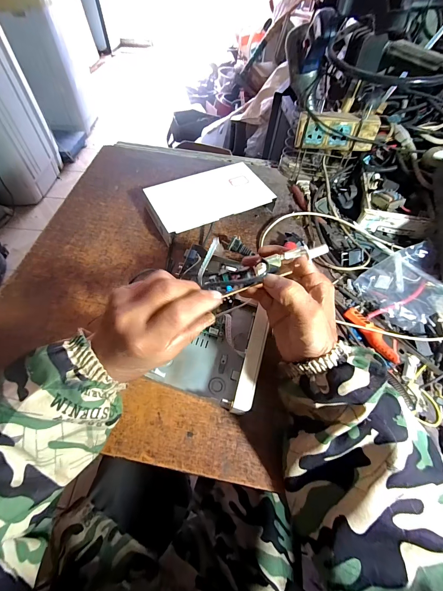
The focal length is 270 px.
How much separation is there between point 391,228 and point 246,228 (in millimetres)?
264

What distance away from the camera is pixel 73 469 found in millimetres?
282

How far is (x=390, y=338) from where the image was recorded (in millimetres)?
399

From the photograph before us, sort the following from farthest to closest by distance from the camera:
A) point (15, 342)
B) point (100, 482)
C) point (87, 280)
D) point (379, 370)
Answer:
point (100, 482), point (87, 280), point (15, 342), point (379, 370)

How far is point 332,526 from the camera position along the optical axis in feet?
0.877

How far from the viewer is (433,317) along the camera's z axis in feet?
1.396

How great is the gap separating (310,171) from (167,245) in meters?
0.367

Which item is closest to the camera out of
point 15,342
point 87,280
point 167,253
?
point 15,342

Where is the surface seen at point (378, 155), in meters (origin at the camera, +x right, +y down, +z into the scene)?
(0.316, -0.290, 0.570)

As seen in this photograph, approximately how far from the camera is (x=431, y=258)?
47.6cm

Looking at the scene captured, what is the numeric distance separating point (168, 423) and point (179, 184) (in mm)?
414

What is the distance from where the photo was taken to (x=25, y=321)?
38.3 centimetres

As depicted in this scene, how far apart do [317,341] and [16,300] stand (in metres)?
0.427

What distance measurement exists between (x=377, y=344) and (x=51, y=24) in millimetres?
2497

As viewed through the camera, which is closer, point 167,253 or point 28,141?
point 167,253

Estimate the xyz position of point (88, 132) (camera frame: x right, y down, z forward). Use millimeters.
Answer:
(-1093, -1337, 2100)

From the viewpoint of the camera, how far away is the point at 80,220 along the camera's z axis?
491 millimetres

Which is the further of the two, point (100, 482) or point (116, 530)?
point (100, 482)

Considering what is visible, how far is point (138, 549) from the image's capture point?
43.7 cm

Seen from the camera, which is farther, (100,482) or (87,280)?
(100,482)

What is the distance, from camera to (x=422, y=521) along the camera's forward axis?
9.78 inches

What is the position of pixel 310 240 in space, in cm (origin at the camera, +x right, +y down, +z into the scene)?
(16.3, -10.7, 52.1)

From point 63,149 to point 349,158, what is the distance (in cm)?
202.5
